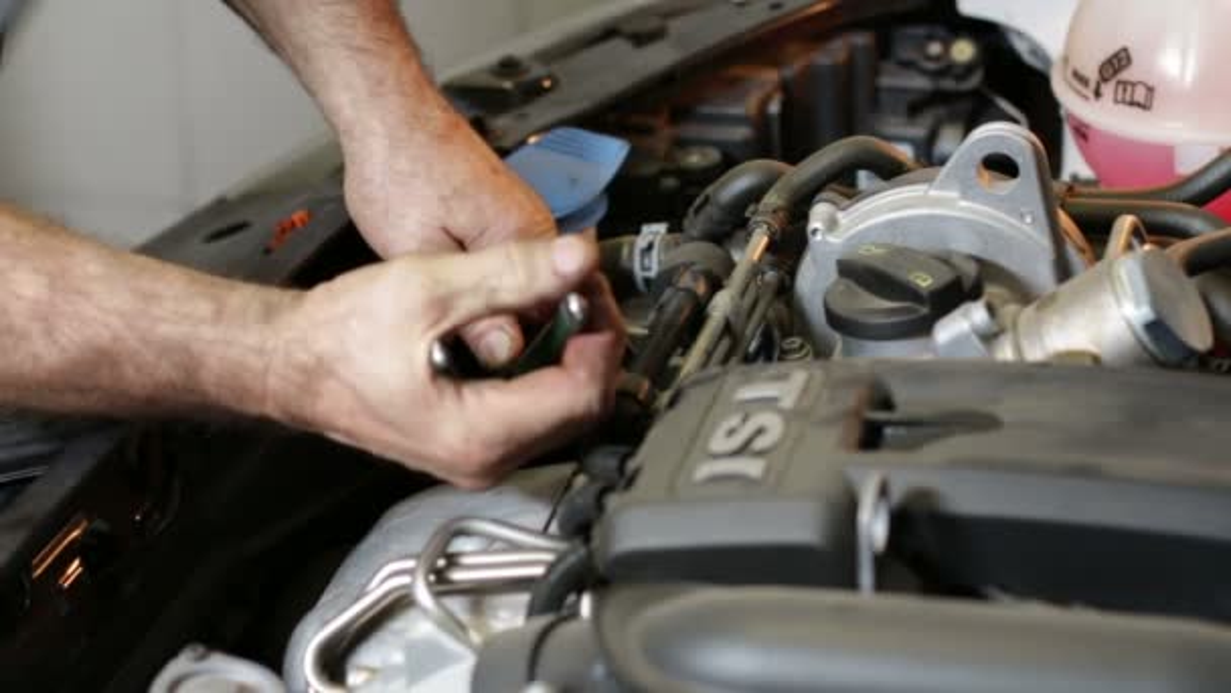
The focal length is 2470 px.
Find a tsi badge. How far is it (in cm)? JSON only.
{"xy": [750, 430], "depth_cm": 87.6}
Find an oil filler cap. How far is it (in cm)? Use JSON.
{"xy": [897, 290], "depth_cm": 99.4}
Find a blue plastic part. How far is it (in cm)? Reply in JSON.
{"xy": [569, 169], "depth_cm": 130.7}
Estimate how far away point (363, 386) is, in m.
0.97
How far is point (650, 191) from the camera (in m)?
1.36
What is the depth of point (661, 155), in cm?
139.1
